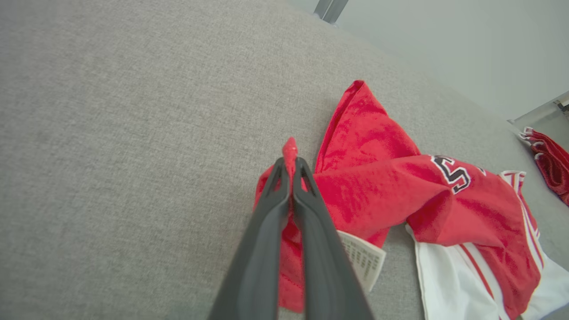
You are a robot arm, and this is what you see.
When you look at this picture and think about how far things are from the camera, which would you say is nearer, point (137, 304) or the jersey located at (399, 186)?
Point (137, 304)
When you look at this picture and think about how far things are from the camera, which would you say is nearer, point (509, 109) or point (402, 163)?
Point (402, 163)
When you look at this picture and think about how far things are from the camera, which would you say is nearer, point (353, 174) or point (506, 87)?
Point (353, 174)
